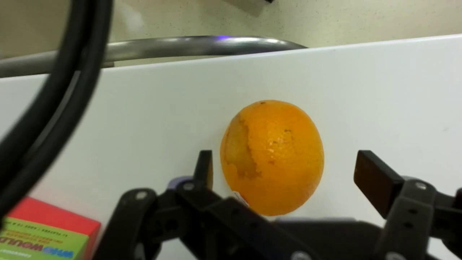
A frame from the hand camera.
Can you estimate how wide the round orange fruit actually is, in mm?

82 millimeters

